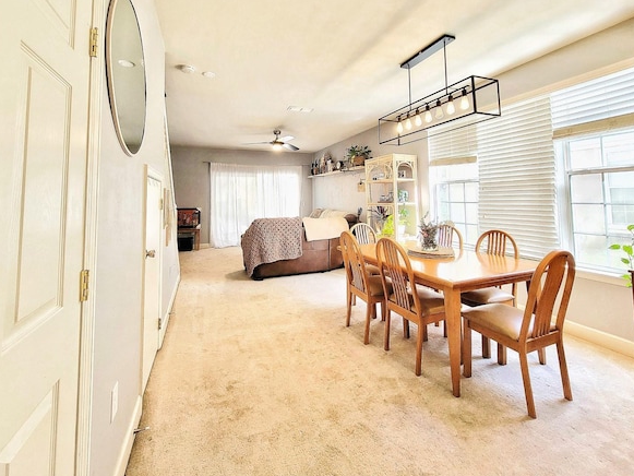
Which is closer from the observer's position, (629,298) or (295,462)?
(295,462)

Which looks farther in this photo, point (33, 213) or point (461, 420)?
point (461, 420)

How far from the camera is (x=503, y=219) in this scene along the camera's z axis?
347 centimetres

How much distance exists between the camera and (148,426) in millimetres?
1543

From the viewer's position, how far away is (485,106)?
11.6 ft

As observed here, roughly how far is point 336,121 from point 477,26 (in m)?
3.08

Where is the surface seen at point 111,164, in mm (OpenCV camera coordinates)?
(-819, -293, 1143)

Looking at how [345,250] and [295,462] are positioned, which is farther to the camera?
[345,250]

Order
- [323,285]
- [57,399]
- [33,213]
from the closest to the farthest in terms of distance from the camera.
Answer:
[33,213] → [57,399] → [323,285]

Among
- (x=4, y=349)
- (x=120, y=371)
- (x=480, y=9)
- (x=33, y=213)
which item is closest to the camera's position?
(x=4, y=349)

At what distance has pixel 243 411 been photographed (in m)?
1.69

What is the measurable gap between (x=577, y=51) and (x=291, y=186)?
6.62 metres

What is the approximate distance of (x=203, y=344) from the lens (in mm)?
2492

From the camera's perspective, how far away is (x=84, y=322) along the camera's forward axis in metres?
0.86

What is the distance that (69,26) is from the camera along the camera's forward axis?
77 centimetres

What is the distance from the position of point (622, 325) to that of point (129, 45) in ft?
12.7

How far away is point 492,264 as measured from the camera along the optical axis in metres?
2.25

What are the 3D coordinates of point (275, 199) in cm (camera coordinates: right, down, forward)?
(-121, -111, 842)

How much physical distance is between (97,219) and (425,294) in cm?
213

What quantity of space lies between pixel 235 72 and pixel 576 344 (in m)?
4.25

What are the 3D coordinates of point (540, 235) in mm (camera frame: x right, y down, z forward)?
(2306, -28, 3119)

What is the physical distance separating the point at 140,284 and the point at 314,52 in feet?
8.48

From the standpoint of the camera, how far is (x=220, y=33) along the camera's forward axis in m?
2.50
